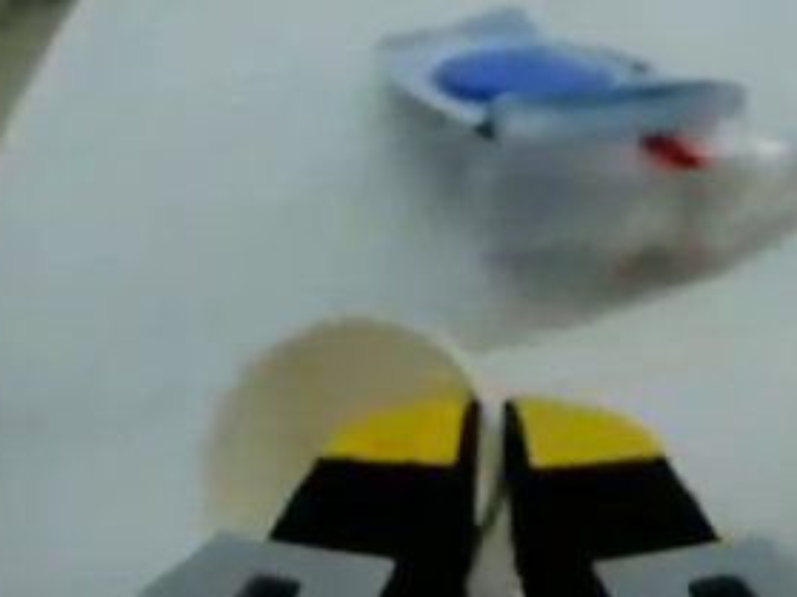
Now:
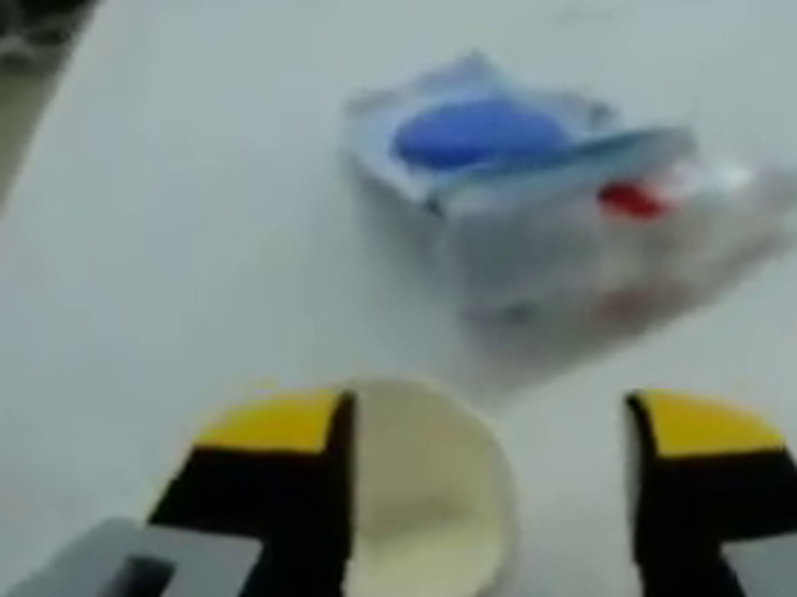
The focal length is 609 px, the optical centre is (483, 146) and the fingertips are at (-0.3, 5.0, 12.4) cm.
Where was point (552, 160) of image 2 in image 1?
[602, 99]
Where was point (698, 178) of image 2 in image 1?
[736, 141]
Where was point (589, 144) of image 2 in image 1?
[641, 88]
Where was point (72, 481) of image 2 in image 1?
[64, 409]
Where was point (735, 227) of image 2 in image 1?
[764, 197]
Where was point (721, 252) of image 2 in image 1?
[747, 222]
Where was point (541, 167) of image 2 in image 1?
[591, 103]
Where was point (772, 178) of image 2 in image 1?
out of view
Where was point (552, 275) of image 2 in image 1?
[583, 221]
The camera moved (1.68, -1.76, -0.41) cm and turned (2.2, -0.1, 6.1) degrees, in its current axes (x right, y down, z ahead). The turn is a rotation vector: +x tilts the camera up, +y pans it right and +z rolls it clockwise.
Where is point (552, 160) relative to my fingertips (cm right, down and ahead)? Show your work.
In image 1: (602, 99)
Lens distortion: small
With the camera's turn undone = (602, 99) rotated by (-2.2, 0.1, -6.1) degrees = (598, 110)
Shift in y = 110 − 160 = -50 px
Pixels from centre = 110 − 146 = -36 px
Depth = (focal length × move down − pixels from centre × move ahead) / shift = (609 × (-1.76) − (-36) × (-0.41)) / (-50) = (-1071.84 − 14.76) / (-50) = -1086.6 / (-50) = 21.7 cm
Right of the camera = (x − centre x) × depth / focal length = (552 − 483) × 21.7 / 609 = 2.5 cm
Down from the camera = (y − centre y) × depth / focal length = (160 − 146) × 21.7 / 609 = 0.5 cm
From the fingertips = (right, down, depth) − fingertips = (2.5, 0.5, 21.7) − (-0.3, 5.0, 12.4) = (2.8, -4.5, 9.3) cm
Between the fingers? no
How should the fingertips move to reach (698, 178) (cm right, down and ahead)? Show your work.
In image 1: (736, 141)
Lens distortion: small
With the camera's turn undone = (736, 141) rotated by (-2.2, 0.1, -6.1) degrees = (736, 137)
Shift in y = 137 − 178 = -41 px
Pixels from centre = 137 − 146 = -9 px
Depth = (focal length × move down − pixels from centre × move ahead) / shift = (609 × (-1.76) − (-9) × (-0.41)) / (-41) = (-1071.84 − 3.69) / (-41) = -1075.53 / (-41) = 26.2 cm
Right of the camera ≈ 9.6 cm
Down from the camera ≈ 1.4 cm
From the fingertips = (right, down, depth) − fingertips = (9.6, 1.4, 26.2) − (-0.3, 5.0, 12.4) = (9.9, -3.6, 13.8) cm
Between the fingers? no
